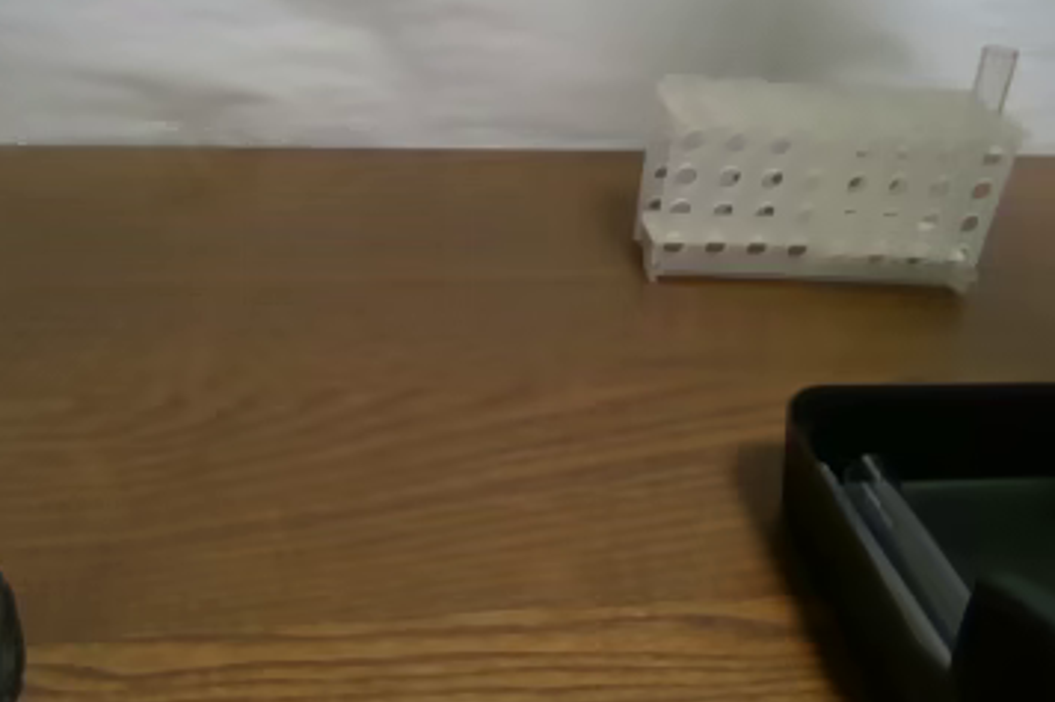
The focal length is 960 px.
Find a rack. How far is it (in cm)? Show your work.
Pixel: (822, 182)
Endpoints: (644, 170), (1012, 170)
Size in the image = 1012 - 644 = 368 px
Physical size ≈ 18.6 cm
Distance = focal length * physical size / size in the image = 960 * 18.6 / 368 = 48.5 cm
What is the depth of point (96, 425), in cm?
38.2
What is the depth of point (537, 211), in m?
0.564
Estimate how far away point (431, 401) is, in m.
0.407
